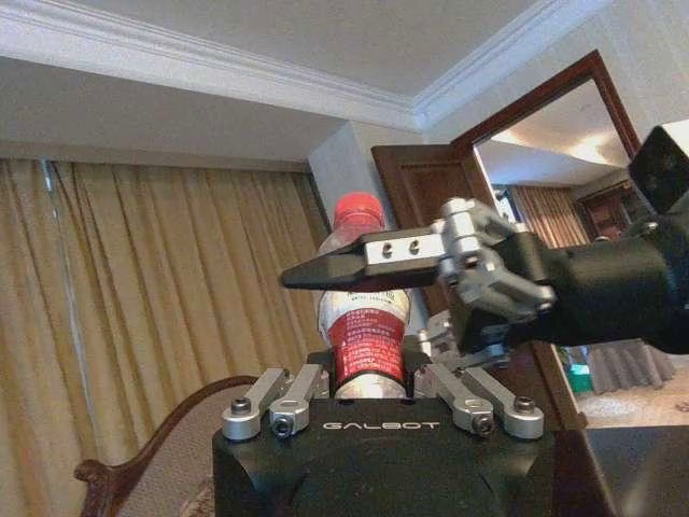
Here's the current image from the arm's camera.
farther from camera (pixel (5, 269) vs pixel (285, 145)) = pixel (285, 145)
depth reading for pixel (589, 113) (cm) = 227
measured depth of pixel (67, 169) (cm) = 214
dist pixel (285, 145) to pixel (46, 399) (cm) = 174
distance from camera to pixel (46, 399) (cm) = 174
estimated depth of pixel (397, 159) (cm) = 236
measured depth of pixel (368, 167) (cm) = 241
